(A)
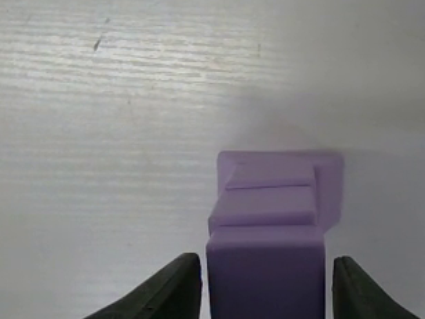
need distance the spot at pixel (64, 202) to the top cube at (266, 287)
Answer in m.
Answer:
0.137m
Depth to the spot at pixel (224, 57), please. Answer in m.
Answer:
0.224m
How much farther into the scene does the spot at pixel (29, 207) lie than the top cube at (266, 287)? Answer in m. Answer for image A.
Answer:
0.115m
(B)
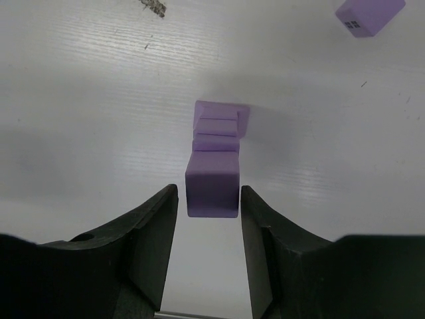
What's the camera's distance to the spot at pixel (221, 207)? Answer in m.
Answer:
0.139m
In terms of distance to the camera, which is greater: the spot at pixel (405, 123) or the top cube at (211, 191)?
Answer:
The spot at pixel (405, 123)
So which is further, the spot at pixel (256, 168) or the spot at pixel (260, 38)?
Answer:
The spot at pixel (256, 168)
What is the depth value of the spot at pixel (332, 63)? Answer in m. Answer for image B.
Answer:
0.235m
